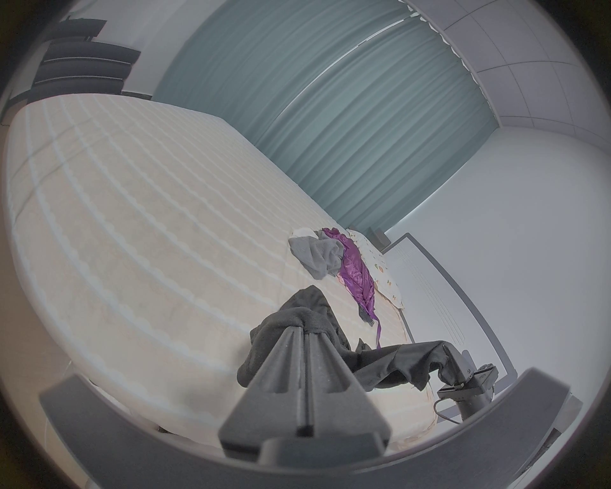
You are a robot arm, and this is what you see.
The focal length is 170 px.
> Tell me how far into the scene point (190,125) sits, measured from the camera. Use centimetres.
About 59.1 centimetres.
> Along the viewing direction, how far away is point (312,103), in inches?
The depth is 49.0 inches.
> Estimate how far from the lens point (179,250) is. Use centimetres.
25.2 centimetres or so.
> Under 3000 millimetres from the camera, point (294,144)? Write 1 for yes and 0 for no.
1
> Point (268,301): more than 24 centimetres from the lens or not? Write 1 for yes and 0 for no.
1
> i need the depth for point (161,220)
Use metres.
The depth is 0.251 metres.
